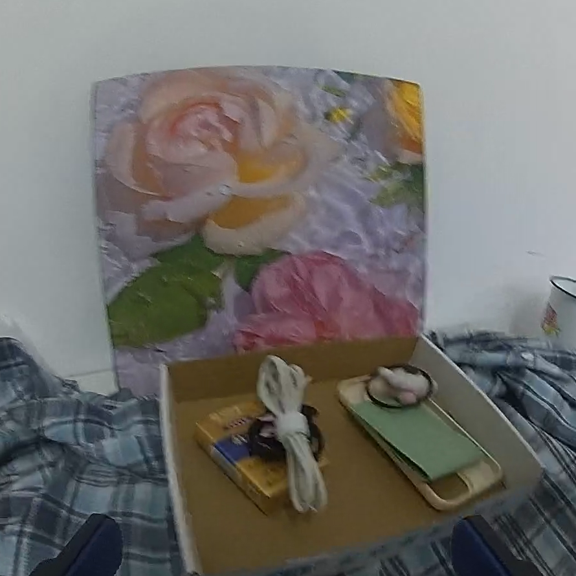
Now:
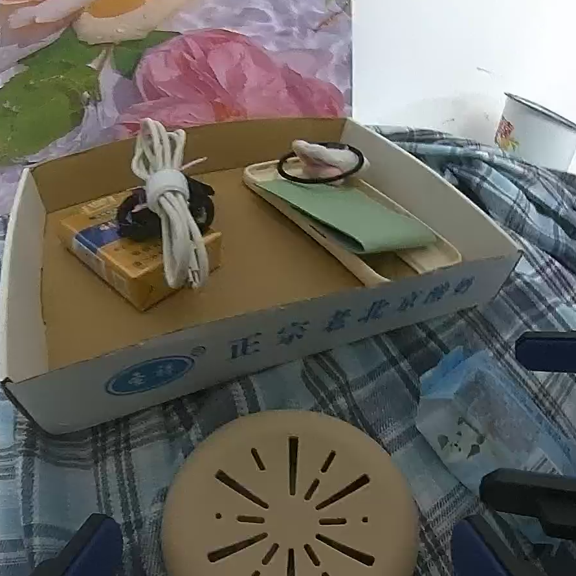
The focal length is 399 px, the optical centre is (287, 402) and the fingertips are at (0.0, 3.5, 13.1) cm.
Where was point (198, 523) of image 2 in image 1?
out of view
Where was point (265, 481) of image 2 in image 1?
out of view
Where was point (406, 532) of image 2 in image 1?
out of view
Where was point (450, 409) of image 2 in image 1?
out of view
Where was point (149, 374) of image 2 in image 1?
[285, 574]
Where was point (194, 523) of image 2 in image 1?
out of view
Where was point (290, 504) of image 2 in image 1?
out of view
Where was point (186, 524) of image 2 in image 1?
out of view
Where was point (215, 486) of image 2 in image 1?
out of view
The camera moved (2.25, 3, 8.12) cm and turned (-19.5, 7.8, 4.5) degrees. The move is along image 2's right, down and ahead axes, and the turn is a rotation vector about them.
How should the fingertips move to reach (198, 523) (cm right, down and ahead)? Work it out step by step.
In image 1: out of view, so can't triangulate
Depth by eye ≈ 11.3 cm
Right of the camera ≈ -2.6 cm
Down from the camera ≈ 3.6 cm
Offset = (right, down, depth) − fingertips = (-2.6, 3.6, 11.3) − (0.0, 3.5, 13.1) = (-2.6, 0.1, -1.8) cm
Is that point where the fingertips would close? maybe
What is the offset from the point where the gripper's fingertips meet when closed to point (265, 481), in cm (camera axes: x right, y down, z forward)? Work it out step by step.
In image 1: out of view, so can't triangulate
Depth by eye ≈ 12.3 cm
Right of the camera = (x − centre x) × depth ÷ focal length = (265 − 287) × 12.3 ÷ 399 = -0.7 cm
Down from the camera = (y − centre y) × depth ÷ focal length = (481 − 402) × 12.3 ÷ 399 = 2.4 cm
Offset = (right, down, depth) − fingertips = (-0.7, 2.4, 12.3) − (0.0, 3.5, 13.1) = (-0.7, -1.1, -0.8) cm
Is that point where the fingertips would close? maybe
